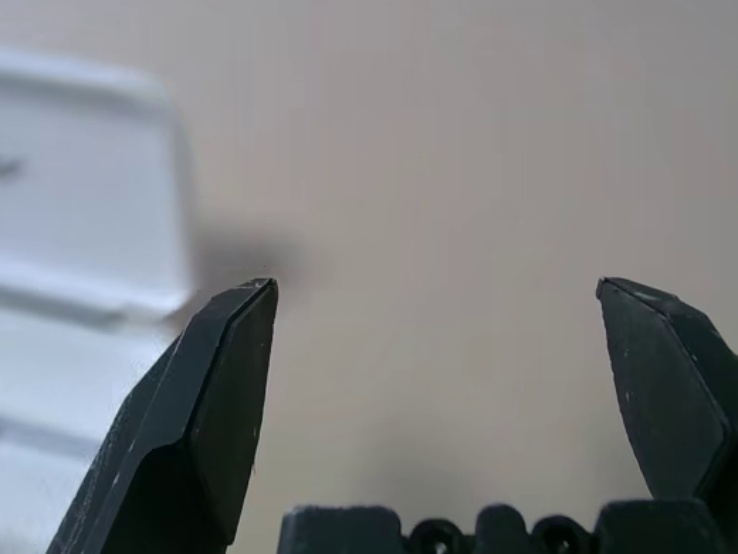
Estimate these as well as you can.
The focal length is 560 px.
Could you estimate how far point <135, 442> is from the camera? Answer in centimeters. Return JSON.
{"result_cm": 7.4}
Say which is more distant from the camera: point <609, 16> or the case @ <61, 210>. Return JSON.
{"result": "point <609, 16>"}
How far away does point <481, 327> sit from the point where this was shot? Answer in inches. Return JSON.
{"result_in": 8.3}
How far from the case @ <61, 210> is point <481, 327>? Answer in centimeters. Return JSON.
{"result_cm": 19.2}
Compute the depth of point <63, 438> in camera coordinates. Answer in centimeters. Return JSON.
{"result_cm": 18.9}
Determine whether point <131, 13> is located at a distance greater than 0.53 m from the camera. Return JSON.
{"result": false}
